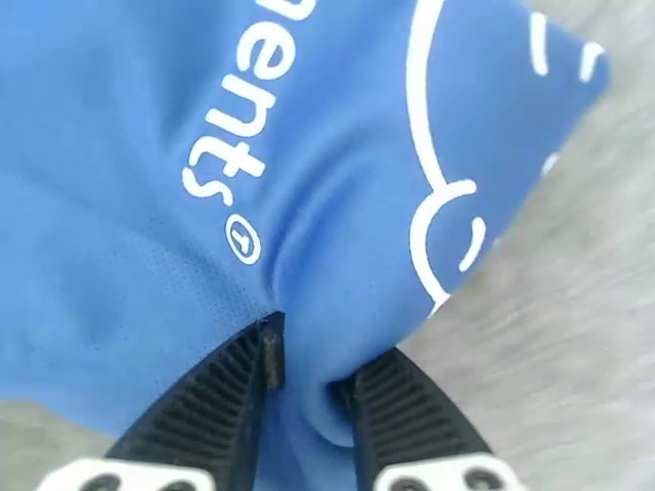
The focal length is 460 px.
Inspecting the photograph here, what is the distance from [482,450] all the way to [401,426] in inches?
0.57

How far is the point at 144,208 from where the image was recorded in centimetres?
13.7

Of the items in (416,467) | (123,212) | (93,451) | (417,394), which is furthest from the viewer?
(93,451)

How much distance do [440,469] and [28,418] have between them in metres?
0.149

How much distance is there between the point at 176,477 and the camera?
7.1 cm

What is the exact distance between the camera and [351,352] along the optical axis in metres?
0.113

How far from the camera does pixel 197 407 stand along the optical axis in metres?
0.091

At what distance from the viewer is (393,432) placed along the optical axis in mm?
86

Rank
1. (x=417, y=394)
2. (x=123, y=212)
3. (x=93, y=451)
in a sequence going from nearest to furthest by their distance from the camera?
1. (x=417, y=394)
2. (x=123, y=212)
3. (x=93, y=451)

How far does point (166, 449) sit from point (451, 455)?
4.9 centimetres

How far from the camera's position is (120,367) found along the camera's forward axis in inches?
5.55

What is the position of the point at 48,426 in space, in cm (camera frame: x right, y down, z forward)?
(-9.6, 6.5, 16.3)

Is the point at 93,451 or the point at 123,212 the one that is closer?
the point at 123,212

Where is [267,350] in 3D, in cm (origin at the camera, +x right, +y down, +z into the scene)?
(-1.4, 2.7, 11.5)

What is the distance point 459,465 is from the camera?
74 millimetres

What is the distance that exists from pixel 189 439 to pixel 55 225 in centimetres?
8.4

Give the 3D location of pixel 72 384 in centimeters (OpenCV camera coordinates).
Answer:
(-7.6, 4.4, 14.2)

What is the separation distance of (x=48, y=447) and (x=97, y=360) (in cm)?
5.4

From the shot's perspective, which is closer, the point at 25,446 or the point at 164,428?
the point at 164,428

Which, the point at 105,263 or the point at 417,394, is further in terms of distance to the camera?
the point at 105,263

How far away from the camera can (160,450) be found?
0.262 feet

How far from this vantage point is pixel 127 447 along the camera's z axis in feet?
0.261

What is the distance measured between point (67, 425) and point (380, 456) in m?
0.133
